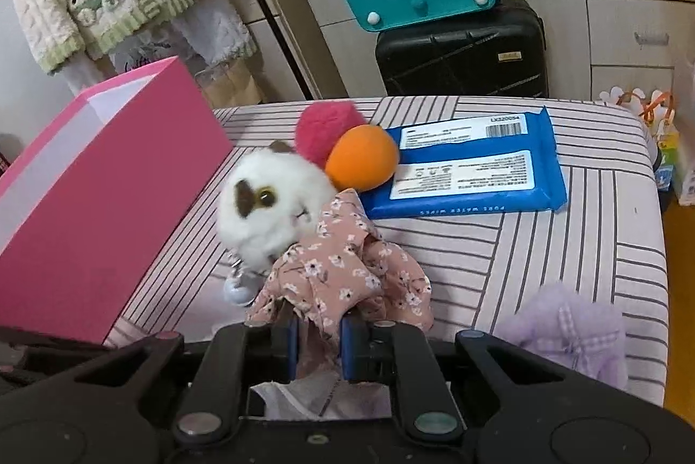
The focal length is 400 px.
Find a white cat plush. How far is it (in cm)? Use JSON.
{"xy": [273, 199], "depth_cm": 20.4}
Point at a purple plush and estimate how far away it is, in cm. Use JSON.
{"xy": [559, 325], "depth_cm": 13.6}
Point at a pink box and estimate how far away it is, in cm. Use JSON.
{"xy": [58, 245], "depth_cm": 24.3}
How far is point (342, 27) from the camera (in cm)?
99.1
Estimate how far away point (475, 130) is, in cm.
25.5
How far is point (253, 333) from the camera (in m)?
0.10
